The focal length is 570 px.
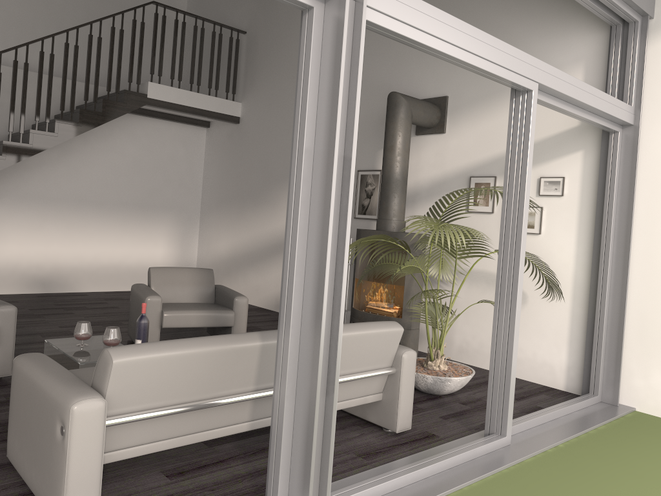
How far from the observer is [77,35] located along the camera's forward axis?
7.13 meters

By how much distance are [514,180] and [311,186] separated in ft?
5.34

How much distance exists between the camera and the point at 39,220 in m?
7.86

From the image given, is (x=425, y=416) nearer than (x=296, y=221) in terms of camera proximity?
No

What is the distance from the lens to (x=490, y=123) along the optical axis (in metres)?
5.54

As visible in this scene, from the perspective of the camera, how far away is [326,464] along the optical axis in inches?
93.9

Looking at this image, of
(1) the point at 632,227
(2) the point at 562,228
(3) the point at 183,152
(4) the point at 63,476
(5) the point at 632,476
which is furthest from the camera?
(3) the point at 183,152

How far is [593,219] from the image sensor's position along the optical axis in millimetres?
4766

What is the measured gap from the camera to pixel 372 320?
556 cm

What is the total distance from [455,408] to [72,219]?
20.5 feet

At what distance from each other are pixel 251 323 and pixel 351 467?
13.1 feet

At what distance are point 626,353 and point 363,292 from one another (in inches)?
99.6

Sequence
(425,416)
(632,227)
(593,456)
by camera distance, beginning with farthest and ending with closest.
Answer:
(632,227) → (425,416) → (593,456)

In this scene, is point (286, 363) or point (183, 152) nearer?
point (286, 363)

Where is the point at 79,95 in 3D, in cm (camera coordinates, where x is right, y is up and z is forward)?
(-357, 184, 812)

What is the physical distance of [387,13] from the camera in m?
2.52

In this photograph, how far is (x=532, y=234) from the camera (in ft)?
16.9

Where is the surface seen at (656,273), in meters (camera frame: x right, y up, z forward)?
(2.51, -0.37, 4.39)

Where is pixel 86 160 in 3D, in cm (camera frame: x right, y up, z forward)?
(-351, 94, 824)

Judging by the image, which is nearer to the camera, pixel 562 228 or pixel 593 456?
pixel 593 456

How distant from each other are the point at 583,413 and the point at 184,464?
2933 millimetres

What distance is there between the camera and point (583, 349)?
477 centimetres

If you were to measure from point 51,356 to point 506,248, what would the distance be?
306 cm
